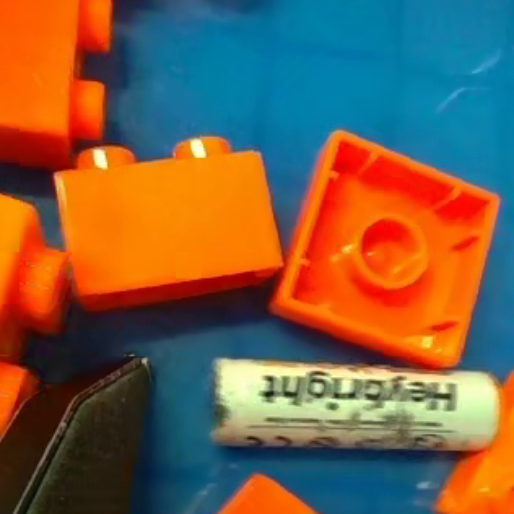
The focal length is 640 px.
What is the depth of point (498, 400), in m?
0.106
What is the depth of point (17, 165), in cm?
10.2
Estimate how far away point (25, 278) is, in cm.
8.1
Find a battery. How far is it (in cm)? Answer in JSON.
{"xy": [355, 405], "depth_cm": 9.9}
